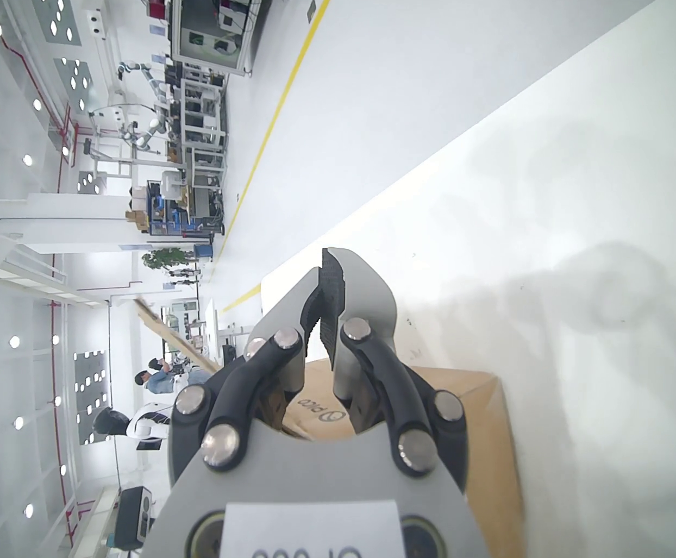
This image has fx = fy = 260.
The point at (595,226) is how far from the camera, in cm? Roughly is fine. Answer in JSON.
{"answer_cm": 15}
Is the point at (275,10) less than 100 cm from the camera? Answer in JSON.
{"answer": false}
Checking: how far is the point at (396,167) from my camera right now, in cm? Roughly is fine. Answer in JSON.
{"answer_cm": 113}
Now find how far the point at (73,401) is from the point at (275,10). [cm] Roughly is fine. Answer in JSON.
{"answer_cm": 794}
please estimate depth for the point at (73,401)
[cm] Roughly is fine. Answer in JSON.
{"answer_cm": 509}
i need the depth for the point at (314,506)
[cm] Roughly is fine. Answer in JSON.
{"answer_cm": 5}
Where along the depth axis is the point at (594,358), counting from the camera, in cm? Roughly is fine. Answer in JSON.
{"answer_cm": 15}
